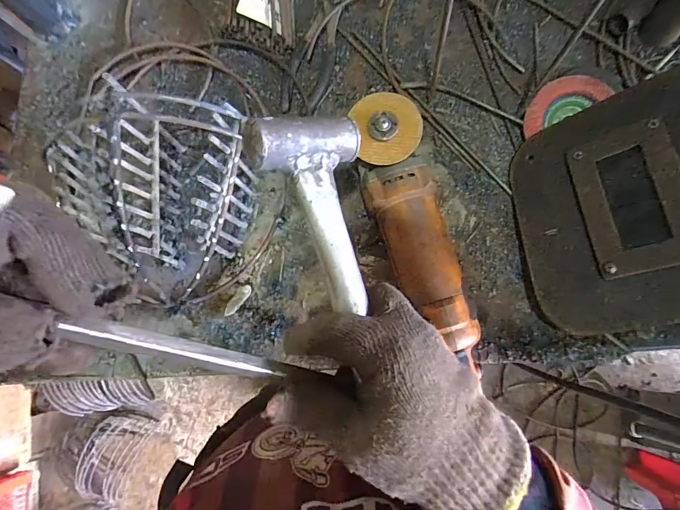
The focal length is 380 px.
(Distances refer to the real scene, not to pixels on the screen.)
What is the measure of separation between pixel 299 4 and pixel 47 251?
454 mm

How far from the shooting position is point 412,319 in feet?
0.747

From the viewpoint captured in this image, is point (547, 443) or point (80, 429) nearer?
point (547, 443)

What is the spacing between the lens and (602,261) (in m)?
0.320

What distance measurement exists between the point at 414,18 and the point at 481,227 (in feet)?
0.899

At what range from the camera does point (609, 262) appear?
0.315 m

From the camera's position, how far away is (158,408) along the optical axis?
1281mm

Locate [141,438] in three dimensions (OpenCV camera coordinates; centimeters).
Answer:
(-60.5, 56.8, 123.8)

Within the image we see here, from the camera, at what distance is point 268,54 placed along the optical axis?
467 millimetres

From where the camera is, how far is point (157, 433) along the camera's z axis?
126.6 cm

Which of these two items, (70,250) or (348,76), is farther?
(348,76)

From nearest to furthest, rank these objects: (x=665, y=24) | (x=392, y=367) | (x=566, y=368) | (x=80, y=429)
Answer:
(x=392, y=367)
(x=665, y=24)
(x=566, y=368)
(x=80, y=429)

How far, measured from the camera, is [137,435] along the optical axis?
4.042 ft

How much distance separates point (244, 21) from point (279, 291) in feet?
1.048

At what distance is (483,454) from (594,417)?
1.224 m

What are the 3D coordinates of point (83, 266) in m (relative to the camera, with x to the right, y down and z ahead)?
(-0.099, 0.005, 0.158)

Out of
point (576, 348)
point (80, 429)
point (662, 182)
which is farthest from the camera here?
point (80, 429)

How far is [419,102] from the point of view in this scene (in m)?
0.442

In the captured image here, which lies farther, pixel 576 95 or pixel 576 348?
pixel 576 95

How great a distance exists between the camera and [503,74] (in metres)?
0.433

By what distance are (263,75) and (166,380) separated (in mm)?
1132

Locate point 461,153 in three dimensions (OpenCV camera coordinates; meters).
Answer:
(0.142, -0.118, 0.426)

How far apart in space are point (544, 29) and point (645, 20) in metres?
0.110
